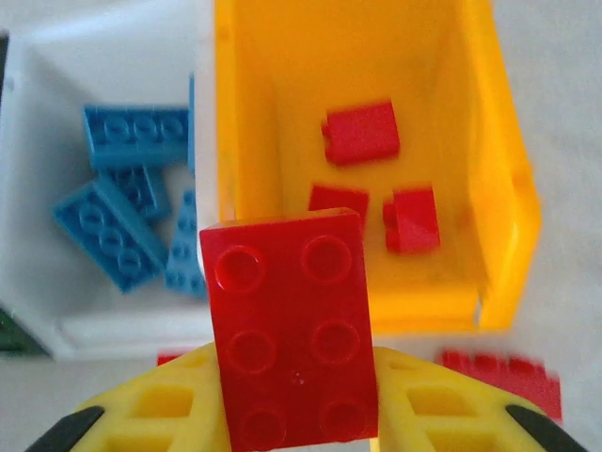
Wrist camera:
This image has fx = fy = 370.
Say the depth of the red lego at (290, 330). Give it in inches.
2.7 in
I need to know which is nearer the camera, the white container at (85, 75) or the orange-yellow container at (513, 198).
the orange-yellow container
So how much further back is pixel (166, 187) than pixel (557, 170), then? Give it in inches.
1.4 in
